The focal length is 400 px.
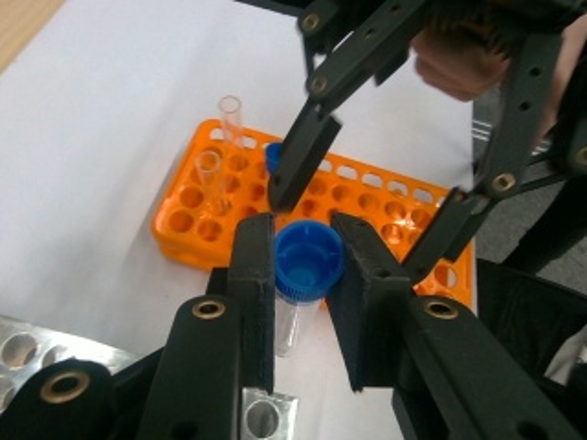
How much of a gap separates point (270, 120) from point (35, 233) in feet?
0.81

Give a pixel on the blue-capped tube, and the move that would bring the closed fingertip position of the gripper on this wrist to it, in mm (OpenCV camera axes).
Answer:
(298, 275), offset (0, 5, -22)

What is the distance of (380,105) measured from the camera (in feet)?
1.49

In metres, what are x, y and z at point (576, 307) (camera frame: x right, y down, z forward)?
(0.304, 0.094, 0.449)

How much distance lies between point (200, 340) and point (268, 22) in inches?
19.99

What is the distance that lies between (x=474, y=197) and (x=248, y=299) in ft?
0.29

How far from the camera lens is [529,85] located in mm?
123

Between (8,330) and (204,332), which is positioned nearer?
(204,332)

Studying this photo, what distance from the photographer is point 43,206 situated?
32.7 cm

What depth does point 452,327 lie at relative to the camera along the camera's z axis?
0.219 feet

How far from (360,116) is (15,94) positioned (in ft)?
1.17

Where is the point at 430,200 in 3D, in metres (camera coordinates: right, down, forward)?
(0.126, -0.018, 0.380)

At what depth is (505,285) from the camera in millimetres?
449

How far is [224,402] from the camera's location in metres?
0.05

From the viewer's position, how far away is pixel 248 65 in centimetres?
45.2

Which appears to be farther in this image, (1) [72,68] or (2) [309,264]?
(1) [72,68]

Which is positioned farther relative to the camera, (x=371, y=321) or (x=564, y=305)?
(x=564, y=305)

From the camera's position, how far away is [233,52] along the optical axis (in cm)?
45.8
